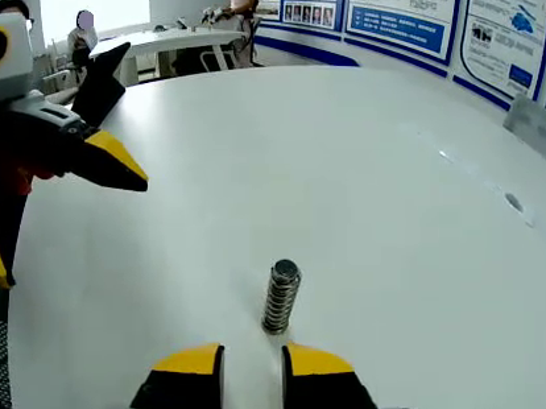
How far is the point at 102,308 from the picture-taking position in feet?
0.506

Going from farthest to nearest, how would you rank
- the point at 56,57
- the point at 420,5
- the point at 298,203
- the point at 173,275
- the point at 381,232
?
1. the point at 56,57
2. the point at 420,5
3. the point at 298,203
4. the point at 381,232
5. the point at 173,275

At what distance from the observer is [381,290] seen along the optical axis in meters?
0.187

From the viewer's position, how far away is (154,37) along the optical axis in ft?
6.063

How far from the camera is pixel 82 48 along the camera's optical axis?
2.531 metres

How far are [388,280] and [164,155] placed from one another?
0.902 ft

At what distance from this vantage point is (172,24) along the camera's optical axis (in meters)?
3.275

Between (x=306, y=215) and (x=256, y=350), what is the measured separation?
129 mm

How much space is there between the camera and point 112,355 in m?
0.130

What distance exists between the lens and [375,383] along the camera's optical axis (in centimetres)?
13.3

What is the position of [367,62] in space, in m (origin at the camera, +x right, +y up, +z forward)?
(0.922, 1.363, 2.323)

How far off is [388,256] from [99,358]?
0.225 m

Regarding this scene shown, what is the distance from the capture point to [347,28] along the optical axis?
91.75 inches

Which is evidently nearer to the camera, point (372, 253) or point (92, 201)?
point (372, 253)

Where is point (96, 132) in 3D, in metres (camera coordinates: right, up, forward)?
(-0.105, 0.045, 0.140)

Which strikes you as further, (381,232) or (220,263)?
(381,232)

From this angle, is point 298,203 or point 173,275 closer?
point 173,275

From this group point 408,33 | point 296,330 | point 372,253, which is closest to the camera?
point 296,330

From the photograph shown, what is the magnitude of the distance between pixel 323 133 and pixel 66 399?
0.406m

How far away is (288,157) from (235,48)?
224.5 centimetres

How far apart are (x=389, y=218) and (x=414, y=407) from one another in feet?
0.568

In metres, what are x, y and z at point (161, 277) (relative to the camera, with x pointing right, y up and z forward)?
(-0.079, -0.052, 0.181)

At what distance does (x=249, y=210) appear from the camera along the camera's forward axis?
24.5cm
